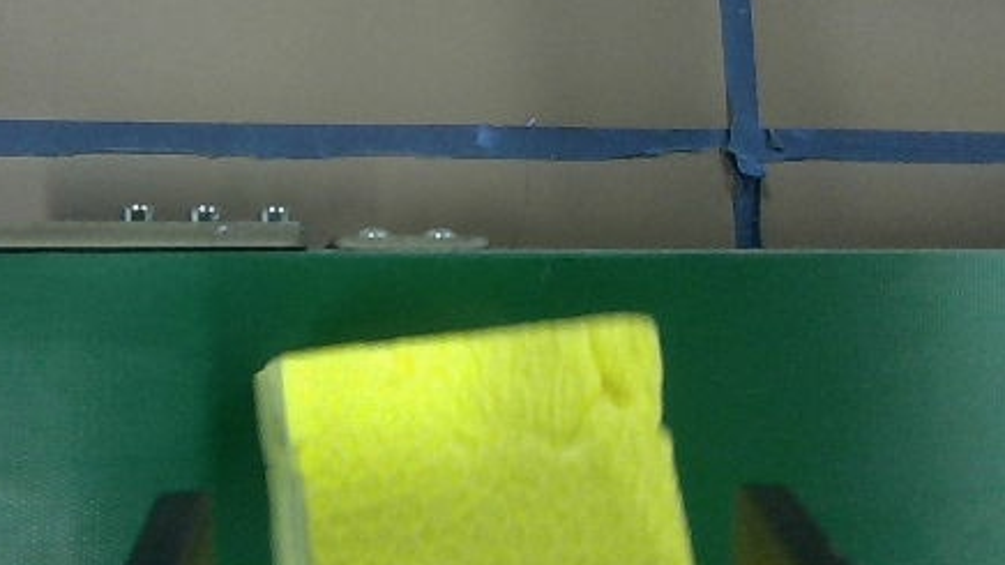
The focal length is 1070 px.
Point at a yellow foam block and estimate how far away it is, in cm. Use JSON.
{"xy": [478, 517], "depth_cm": 18.5}
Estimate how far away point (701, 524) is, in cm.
21.8
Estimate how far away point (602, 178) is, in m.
0.302
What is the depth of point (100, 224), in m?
0.211
